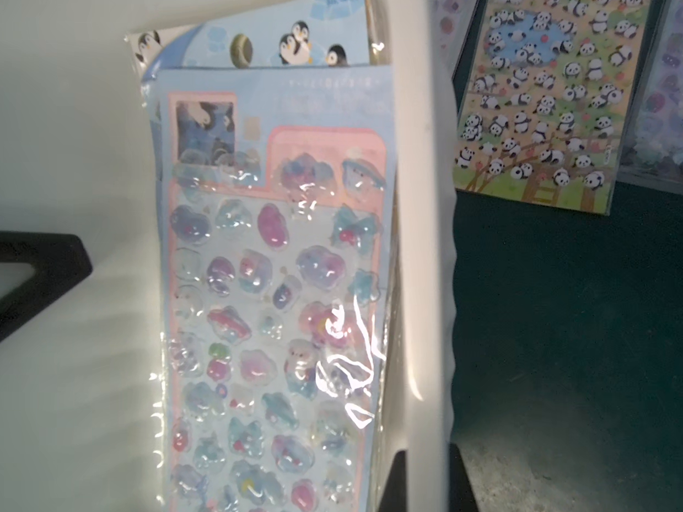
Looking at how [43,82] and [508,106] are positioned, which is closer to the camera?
[43,82]

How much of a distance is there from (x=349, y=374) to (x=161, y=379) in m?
0.087

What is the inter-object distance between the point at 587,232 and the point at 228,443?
0.204 meters

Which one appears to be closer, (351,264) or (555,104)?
(351,264)

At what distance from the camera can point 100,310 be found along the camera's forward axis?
0.529 ft

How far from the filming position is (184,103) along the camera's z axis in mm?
137

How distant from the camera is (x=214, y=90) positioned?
0.131 metres

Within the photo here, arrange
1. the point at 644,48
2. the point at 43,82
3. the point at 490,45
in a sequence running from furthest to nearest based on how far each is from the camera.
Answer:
the point at 490,45
the point at 644,48
the point at 43,82

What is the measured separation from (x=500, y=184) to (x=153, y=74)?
180mm

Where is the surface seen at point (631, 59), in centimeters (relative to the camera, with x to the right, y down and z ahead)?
(16.7, -10.6, 18.9)

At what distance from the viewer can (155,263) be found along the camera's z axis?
0.530 ft

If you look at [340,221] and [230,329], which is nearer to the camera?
[340,221]

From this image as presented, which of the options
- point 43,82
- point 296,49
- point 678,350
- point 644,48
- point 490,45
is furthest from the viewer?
point 490,45

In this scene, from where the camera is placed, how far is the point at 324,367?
0.128 meters

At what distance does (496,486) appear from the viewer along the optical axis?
0.202m

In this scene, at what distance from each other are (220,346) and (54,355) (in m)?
0.062

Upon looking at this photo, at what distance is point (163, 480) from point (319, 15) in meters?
0.175

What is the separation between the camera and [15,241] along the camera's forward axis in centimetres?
14.0

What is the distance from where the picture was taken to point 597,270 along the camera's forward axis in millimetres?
188

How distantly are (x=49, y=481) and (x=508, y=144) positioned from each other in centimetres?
26.4

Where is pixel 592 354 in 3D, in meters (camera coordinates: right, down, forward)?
(0.140, 0.051, 0.184)

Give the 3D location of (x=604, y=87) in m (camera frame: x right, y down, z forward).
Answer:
(0.153, -0.092, 0.194)

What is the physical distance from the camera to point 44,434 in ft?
0.521
